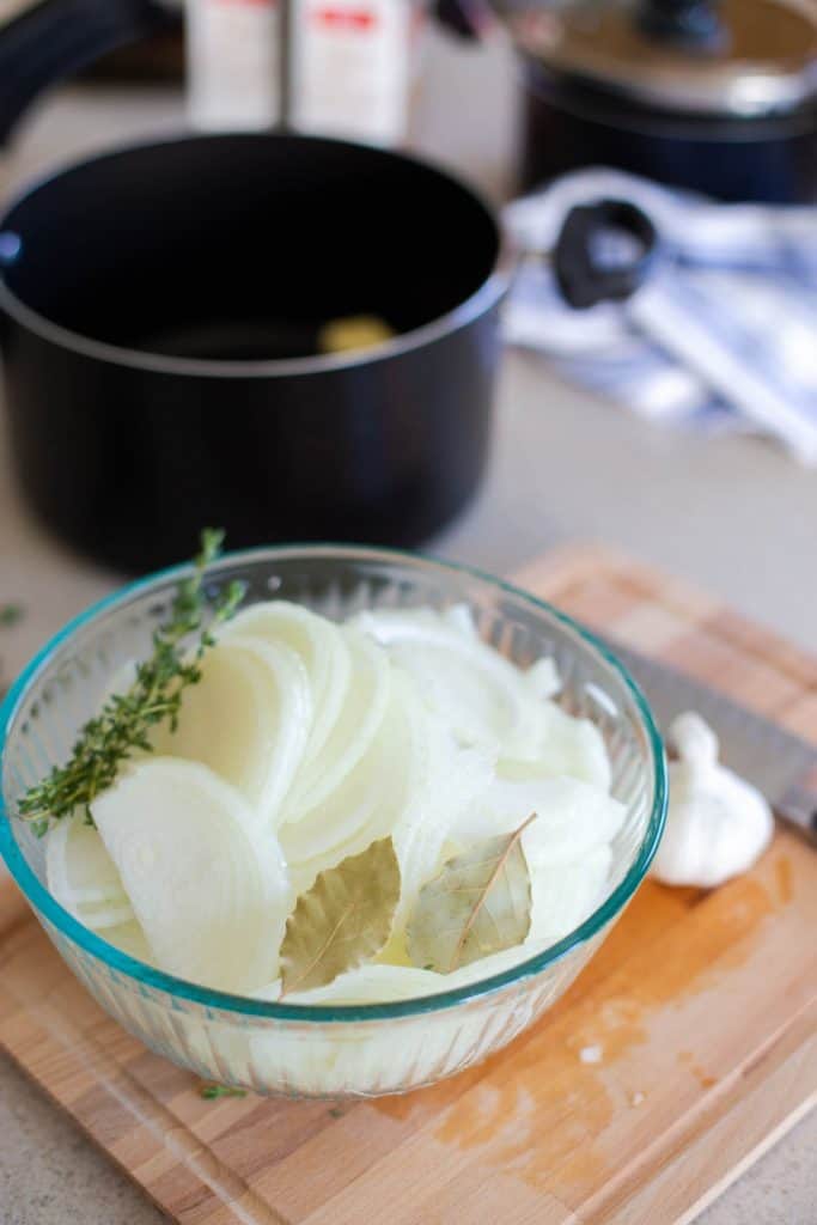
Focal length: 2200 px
1. Estimate the distance from the camera to the sliced onion @ [197, 872]. No need to be exact.
677 millimeters.
2. I want to know how far the bay leaf @ [473, 906] is from the camera. No need to be exact.
658 millimeters.
3. Where along the depth axis is the fresh herb sprig @ [138, 700], counting from the camera? No need to be exact.
722 millimeters.
